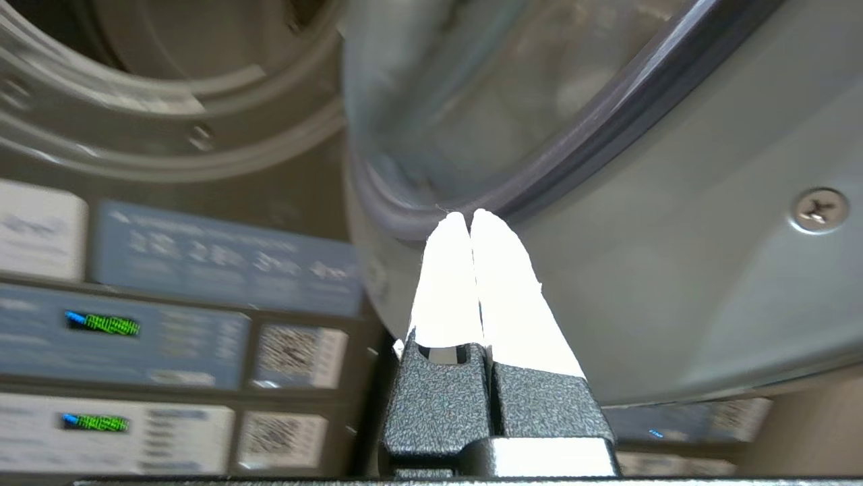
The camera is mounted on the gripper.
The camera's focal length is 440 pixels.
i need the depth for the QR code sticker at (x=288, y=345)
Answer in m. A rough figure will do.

Looks like 0.55 m.

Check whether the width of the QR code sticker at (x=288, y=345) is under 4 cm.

no

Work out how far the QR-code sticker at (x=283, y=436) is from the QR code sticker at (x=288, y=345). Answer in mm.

Straight line: 143 mm.

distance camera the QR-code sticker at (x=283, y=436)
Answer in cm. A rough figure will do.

59 cm, roughly.

